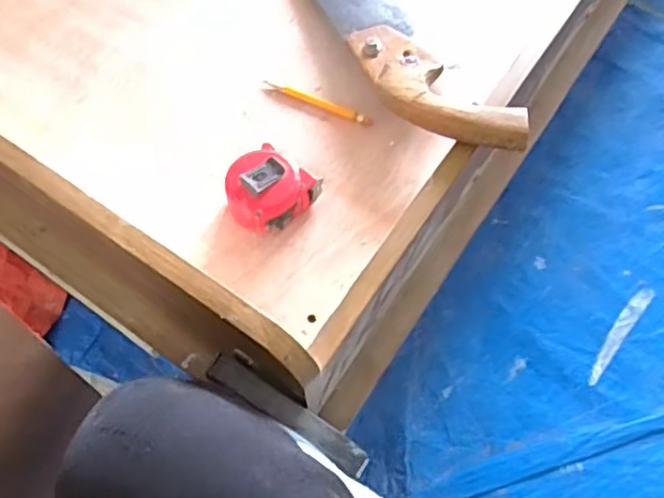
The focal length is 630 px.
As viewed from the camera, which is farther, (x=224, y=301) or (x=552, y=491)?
(x=552, y=491)

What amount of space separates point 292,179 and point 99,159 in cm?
17.3

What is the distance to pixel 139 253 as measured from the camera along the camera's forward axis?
1.379ft

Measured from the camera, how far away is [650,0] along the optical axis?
112.5 cm

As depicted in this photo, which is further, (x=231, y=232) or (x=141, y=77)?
(x=141, y=77)

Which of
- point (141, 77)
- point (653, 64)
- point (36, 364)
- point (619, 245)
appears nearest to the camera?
point (36, 364)

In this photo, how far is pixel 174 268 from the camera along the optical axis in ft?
1.369

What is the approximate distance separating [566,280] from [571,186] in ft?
0.525

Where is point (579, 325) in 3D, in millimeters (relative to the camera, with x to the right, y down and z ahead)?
(335, 102, 879)

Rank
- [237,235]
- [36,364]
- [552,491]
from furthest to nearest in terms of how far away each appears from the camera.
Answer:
1. [552,491]
2. [237,235]
3. [36,364]

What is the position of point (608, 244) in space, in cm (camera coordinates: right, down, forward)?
(39.9, -0.7, 93.4)

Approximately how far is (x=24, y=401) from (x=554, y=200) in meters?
0.790

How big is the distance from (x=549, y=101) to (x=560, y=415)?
39.7 centimetres

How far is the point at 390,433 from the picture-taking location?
2.652ft

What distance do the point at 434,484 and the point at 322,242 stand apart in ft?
1.374

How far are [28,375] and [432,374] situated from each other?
1.857ft

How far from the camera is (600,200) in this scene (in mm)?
968

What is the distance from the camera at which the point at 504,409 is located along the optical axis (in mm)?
827

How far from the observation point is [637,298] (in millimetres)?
899

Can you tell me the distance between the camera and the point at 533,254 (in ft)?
3.032

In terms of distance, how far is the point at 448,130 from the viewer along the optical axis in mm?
511

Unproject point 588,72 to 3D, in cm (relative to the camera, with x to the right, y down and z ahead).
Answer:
(42.5, -29.4, 106.0)

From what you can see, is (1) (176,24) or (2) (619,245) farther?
(2) (619,245)
